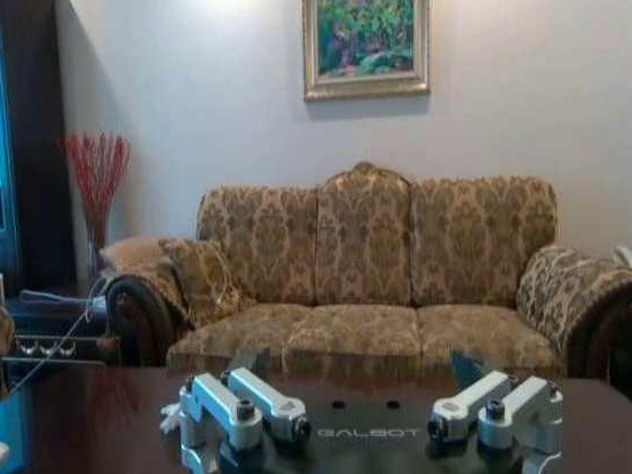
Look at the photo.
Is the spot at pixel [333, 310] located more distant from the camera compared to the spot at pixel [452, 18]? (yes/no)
no
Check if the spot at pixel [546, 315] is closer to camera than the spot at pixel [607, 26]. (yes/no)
yes
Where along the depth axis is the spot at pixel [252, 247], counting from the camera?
2.21 m
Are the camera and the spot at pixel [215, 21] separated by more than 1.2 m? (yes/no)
yes
